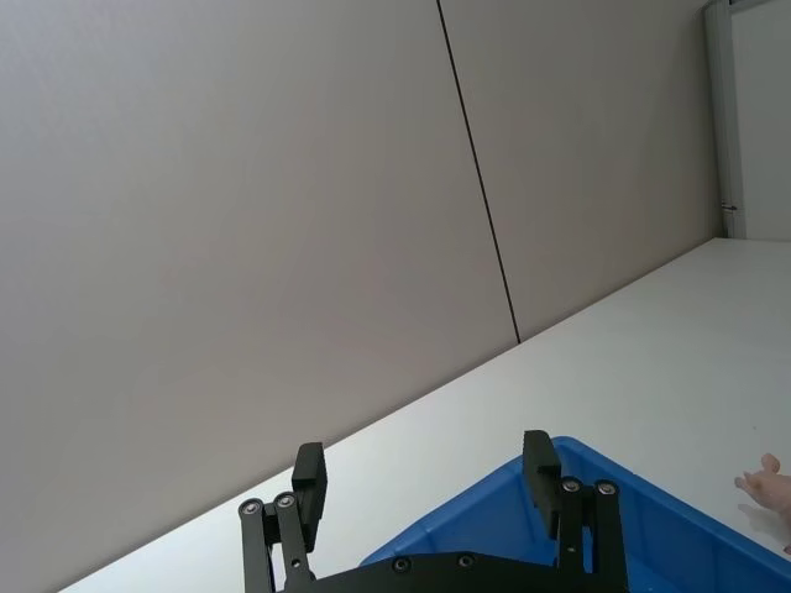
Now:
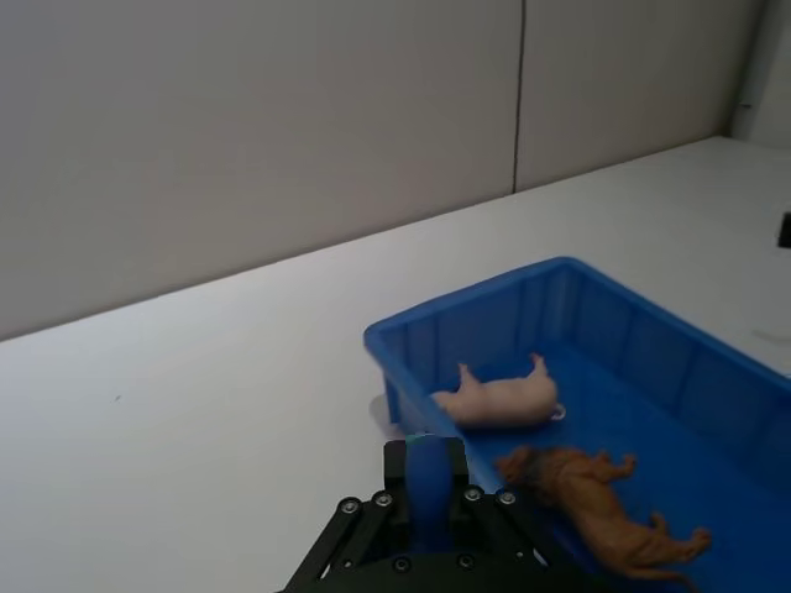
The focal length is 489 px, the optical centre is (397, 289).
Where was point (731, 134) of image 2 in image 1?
[727, 234]
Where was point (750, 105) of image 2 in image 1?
[735, 207]
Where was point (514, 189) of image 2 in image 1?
[519, 338]
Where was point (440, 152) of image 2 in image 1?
[434, 323]
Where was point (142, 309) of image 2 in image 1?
[159, 547]
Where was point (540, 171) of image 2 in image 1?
[541, 314]
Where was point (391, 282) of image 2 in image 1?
[401, 473]
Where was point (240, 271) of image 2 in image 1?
[255, 482]
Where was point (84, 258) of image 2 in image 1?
[100, 506]
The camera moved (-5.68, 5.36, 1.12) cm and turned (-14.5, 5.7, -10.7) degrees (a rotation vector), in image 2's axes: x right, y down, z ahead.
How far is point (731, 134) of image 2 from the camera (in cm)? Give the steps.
In image 1: (727, 234)
Lens distortion: small
Without the rotation = (727, 234) rotated by (14.5, -5.7, 10.7) degrees = (689, 169)
Shift in x = 689 - 731 = -42 px
Pixels from centre = 689 - 397 = 292 px
Depth = (focal length × move right - pixels from centre × move ahead) / shift = (489 × (-5.68) - 292 × 1.12) / (-42) = (-2777.52 - 327.04) / (-42) = -3104.56 / (-42) = 73.9 cm
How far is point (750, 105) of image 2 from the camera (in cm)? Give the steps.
In image 1: (735, 207)
Lens distortion: small
Without the rotation = (735, 207) rotated by (14.5, -5.7, 10.7) degrees = (705, 144)
Shift in x = 705 - 750 = -45 px
Pixels from centre = 705 - 397 = 308 px
Depth = (focal length × move right - pixels from centre × move ahead) / shift = (489 × (-5.68) - 308 × 1.12) / (-45) = (-2777.52 - 344.96) / (-45) = -3122.48 / (-45) = 69.4 cm
